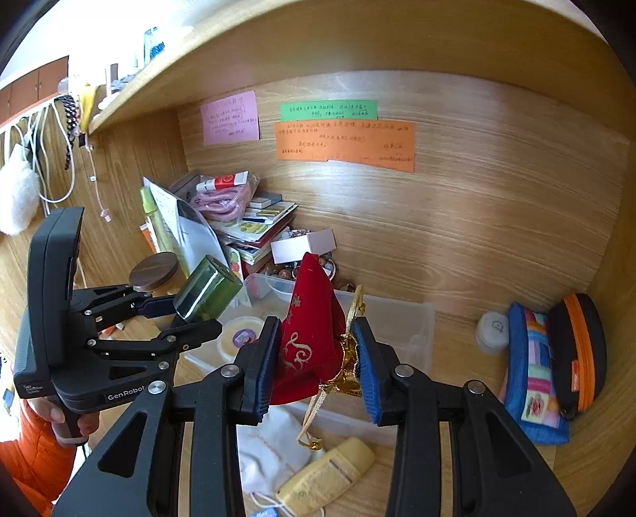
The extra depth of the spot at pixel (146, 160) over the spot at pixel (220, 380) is 30.5 cm.
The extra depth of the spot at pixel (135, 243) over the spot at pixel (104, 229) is 7.1 cm.
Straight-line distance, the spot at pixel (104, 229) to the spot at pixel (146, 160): 15.8 cm.
